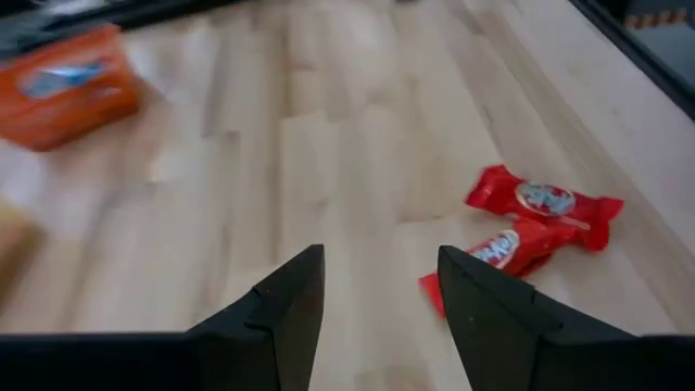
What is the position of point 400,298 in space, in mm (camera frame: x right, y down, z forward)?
(32, 63, 224)

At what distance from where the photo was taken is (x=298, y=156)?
0.31 metres

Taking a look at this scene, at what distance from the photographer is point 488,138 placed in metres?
0.28

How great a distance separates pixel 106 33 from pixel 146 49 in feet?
0.23

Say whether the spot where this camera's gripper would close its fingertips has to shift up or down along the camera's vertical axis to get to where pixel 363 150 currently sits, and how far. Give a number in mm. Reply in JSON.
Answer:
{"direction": "up", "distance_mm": 61}

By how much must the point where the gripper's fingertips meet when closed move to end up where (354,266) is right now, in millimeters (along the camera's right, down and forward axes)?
(-7, 27, 133)

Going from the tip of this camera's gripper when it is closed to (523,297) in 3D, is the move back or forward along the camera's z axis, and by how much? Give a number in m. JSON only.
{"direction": "back", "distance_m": 0.038}

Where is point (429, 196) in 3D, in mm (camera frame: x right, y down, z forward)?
(59, -2, 263)

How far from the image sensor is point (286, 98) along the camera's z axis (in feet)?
1.19

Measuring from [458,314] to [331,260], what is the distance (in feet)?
0.54

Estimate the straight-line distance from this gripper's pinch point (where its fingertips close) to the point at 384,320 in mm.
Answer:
123

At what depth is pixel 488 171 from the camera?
236 mm

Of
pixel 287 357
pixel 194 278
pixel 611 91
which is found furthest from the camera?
pixel 611 91

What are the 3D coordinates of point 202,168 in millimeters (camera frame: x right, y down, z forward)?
(-138, -28, 326)

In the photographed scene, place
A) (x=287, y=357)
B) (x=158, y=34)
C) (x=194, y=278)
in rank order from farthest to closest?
(x=158, y=34), (x=194, y=278), (x=287, y=357)

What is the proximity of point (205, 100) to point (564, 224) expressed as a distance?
36.2cm

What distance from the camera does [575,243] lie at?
0.22m

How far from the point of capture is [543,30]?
1.139ft

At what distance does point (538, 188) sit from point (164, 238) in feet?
0.93

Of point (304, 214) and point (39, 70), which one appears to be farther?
point (39, 70)

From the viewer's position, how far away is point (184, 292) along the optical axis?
0.840ft

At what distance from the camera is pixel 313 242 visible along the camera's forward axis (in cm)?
25.9

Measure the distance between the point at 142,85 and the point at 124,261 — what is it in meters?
0.25

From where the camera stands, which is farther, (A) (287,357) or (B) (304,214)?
(B) (304,214)

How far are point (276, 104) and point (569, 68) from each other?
0.28 meters

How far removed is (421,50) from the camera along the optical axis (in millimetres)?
367

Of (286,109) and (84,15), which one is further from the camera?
(84,15)
